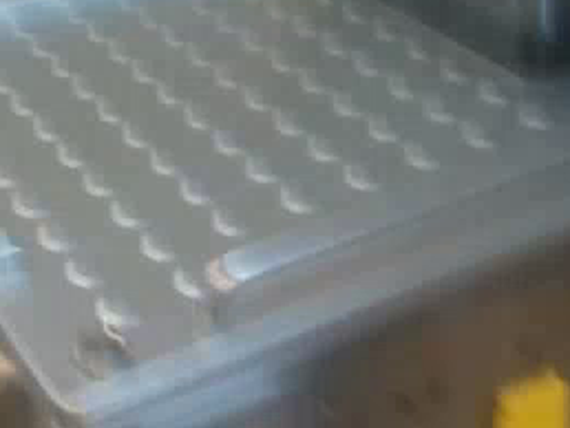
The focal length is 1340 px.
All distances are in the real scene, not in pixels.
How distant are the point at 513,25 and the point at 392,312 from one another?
11.9 centimetres

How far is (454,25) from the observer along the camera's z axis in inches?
15.49

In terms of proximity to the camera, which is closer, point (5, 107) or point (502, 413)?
point (502, 413)

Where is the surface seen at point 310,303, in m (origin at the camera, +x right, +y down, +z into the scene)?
(0.005, 0.019, 0.281)

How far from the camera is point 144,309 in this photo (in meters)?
0.283

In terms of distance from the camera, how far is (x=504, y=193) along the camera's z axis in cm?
31.2

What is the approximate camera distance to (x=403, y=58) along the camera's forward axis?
38.4 centimetres

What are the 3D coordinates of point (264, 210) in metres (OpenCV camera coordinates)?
(-0.005, -0.001, 0.314)

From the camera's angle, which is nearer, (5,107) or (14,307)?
(14,307)

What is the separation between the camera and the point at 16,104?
0.372 metres

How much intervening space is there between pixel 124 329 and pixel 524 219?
94 mm

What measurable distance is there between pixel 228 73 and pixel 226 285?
119mm

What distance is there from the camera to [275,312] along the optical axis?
27.9 centimetres

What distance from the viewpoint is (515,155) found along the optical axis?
12.87 inches

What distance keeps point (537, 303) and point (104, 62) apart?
6.06 inches

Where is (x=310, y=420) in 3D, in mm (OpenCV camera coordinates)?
(5, 44, 286)

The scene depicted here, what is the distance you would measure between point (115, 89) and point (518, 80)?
0.369 feet

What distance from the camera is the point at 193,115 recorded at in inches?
14.26

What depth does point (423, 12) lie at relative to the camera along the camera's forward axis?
407 millimetres
